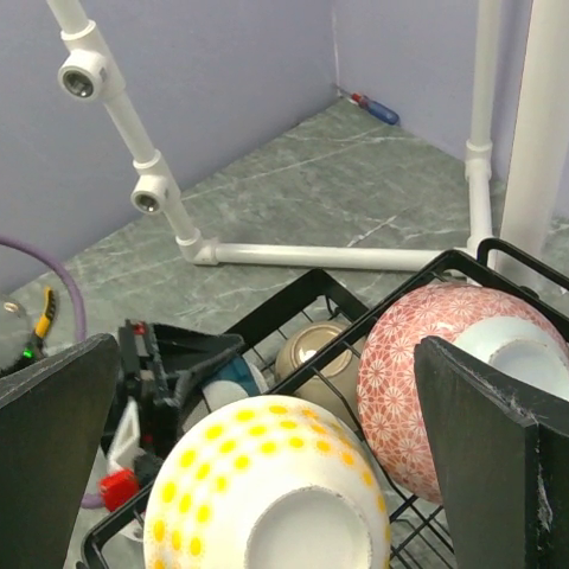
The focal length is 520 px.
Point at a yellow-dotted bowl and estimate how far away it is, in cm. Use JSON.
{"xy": [267, 498], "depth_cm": 19.8}
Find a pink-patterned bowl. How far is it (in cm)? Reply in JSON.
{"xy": [462, 313], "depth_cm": 24.0}
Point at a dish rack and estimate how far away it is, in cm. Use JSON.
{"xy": [312, 301], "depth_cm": 59.6}
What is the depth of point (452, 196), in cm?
69.7
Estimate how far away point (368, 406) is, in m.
0.25
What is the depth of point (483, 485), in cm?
9.8
